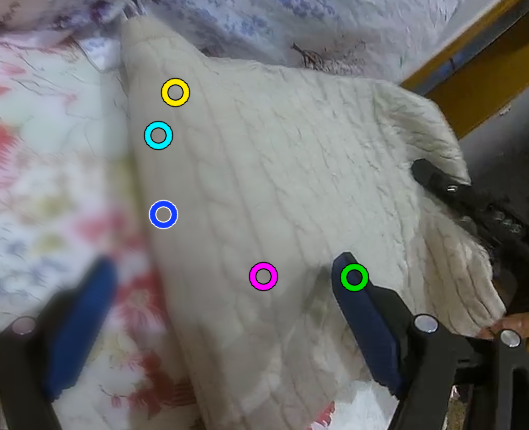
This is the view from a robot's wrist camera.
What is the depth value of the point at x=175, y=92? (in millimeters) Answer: 143
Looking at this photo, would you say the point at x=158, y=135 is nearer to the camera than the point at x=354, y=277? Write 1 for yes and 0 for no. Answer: 0
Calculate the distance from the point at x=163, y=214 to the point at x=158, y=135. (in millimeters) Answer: 37
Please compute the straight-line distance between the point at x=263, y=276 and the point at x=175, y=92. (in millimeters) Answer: 94
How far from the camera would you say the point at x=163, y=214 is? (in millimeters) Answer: 131
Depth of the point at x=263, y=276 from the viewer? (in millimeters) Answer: 122
